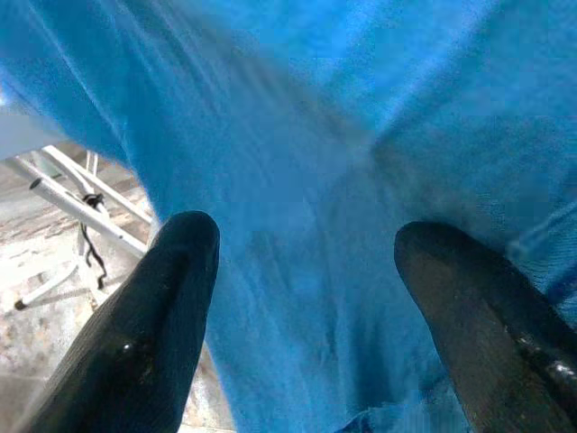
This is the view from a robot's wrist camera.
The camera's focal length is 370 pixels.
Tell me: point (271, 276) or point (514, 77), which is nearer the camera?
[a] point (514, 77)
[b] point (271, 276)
[a]
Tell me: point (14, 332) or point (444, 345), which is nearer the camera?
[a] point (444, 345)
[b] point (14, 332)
[a]
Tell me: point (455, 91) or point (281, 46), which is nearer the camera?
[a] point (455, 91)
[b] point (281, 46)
[a]
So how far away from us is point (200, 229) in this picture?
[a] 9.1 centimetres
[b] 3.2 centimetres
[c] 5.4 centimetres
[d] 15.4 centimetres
[a]
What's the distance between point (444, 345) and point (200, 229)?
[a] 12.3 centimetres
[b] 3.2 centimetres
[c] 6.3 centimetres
[c]
